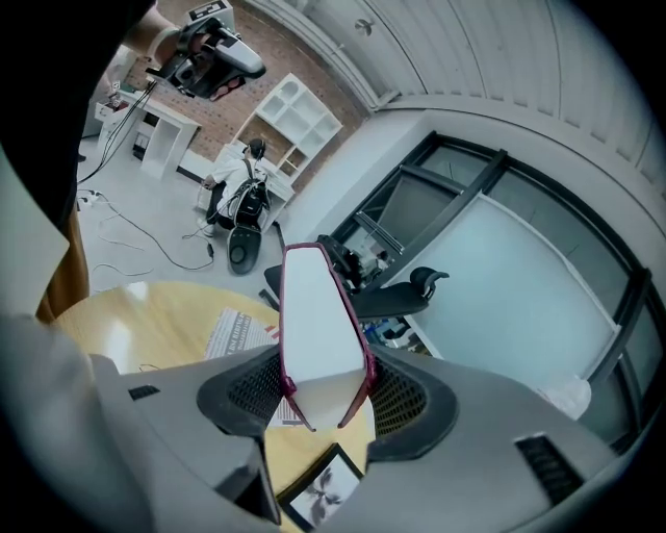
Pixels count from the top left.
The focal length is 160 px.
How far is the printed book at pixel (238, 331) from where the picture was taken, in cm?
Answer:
24.1
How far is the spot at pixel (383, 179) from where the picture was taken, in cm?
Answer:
171.5
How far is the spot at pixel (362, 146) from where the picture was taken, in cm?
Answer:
181.8
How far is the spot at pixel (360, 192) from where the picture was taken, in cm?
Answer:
174.6
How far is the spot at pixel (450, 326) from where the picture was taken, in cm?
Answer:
95.1
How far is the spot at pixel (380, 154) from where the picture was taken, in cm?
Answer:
154.1
